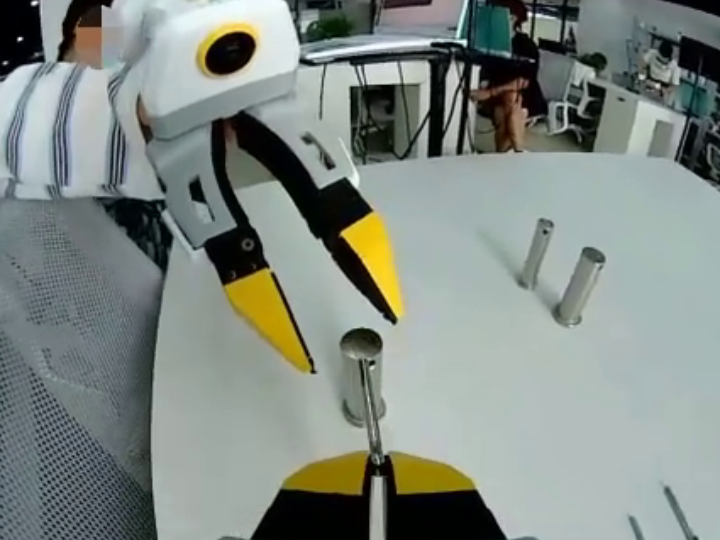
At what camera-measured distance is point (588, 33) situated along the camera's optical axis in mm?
3845

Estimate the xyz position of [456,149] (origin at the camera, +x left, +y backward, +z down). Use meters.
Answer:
(-0.540, -1.900, -0.684)

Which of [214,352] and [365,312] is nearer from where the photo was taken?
[214,352]

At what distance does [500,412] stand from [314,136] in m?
0.190

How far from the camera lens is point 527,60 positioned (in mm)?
1457

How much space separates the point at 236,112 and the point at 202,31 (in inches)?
2.12

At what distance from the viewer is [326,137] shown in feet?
0.563

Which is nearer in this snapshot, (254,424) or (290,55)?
(290,55)

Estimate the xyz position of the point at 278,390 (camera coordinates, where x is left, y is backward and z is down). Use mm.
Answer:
(52, -215, 76)

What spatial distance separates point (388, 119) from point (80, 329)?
258.3cm

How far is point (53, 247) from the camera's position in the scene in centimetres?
20.3

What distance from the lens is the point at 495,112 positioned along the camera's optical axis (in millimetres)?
1900

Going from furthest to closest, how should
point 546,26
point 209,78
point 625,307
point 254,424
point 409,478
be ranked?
1. point 546,26
2. point 625,307
3. point 254,424
4. point 209,78
5. point 409,478

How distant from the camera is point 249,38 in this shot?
0.116 meters

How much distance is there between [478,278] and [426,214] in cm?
11.2

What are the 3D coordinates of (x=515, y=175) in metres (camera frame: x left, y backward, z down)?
(-0.224, -0.474, -0.140)

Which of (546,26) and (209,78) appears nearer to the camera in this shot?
(209,78)

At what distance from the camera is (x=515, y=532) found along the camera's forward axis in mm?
136

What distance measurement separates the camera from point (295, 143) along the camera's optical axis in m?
0.165

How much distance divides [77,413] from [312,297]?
0.203 metres

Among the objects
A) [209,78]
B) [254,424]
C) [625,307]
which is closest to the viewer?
[209,78]

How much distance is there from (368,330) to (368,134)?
100.35 inches

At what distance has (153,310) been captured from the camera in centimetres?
28.7
